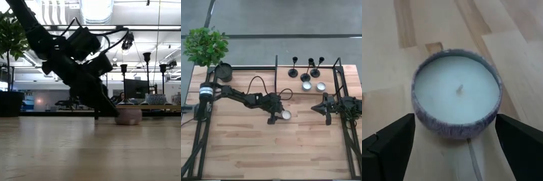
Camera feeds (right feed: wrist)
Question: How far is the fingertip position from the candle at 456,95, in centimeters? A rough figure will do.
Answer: 2

